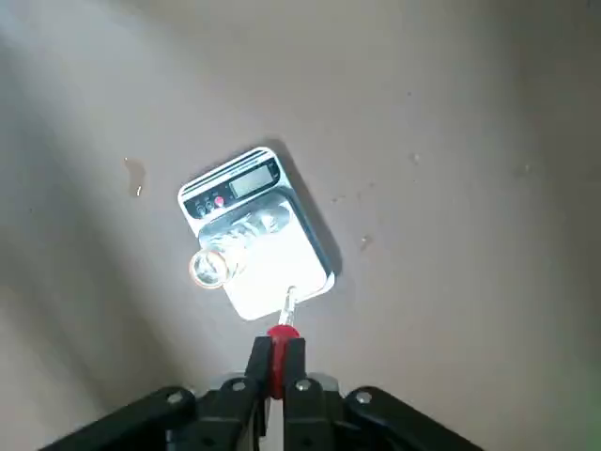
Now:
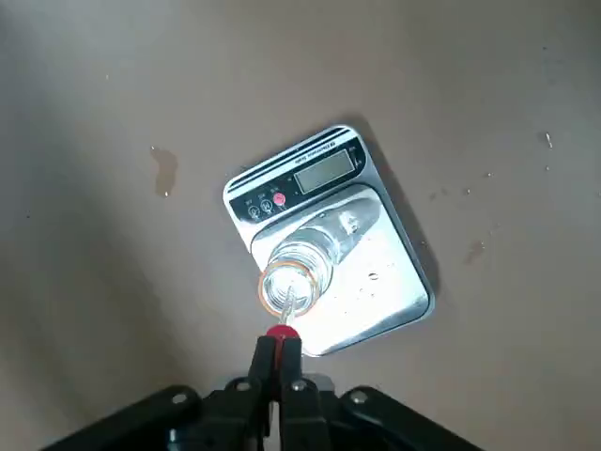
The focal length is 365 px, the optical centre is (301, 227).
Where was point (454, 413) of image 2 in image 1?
[356, 363]
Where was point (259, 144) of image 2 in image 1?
[205, 158]
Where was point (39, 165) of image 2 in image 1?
[37, 171]
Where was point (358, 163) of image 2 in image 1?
[275, 175]
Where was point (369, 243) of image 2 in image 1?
[283, 236]
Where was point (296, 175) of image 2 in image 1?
[230, 184]
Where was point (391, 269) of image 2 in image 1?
[299, 254]
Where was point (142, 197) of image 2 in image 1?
[118, 197]
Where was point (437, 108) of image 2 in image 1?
[334, 134]
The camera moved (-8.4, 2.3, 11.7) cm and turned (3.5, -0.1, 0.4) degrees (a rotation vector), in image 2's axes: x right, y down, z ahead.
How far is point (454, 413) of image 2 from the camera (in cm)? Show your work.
Match in image 1: (356, 363)
Lens distortion: small
Without the rotation = (356, 363) rotated by (-3.5, 0.1, -0.4) degrees = (359, 389)
Parallax in x = 359 - 454 = -95 px
Pixels from centre = 359 - 301 = 58 px
Depth = (focal length * move right - pixels from centre * move ahead) / parallax = (365 * (-8.4) - 58 * 11.7) / (-95) = (-3066 - 678.6) / (-95) = -3744.6 / (-95) = 39.4 cm
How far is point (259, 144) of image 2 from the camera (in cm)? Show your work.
Match in image 1: (205, 158)
Lens distortion: small
Without the rotation = (205, 158) rotated by (-3.5, 0.1, -0.4) degrees = (206, 182)
Parallax in x = 206 - 259 = -53 px
Pixels from centre = 206 - 301 = -95 px
Depth = (focal length * move right - pixels from centre * move ahead) / parallax = (365 * (-8.4) - (-95) * 11.7) / (-53) = (-3066 - (-1111.5)) / (-53) = -1954.5 / (-53) = 36.9 cm
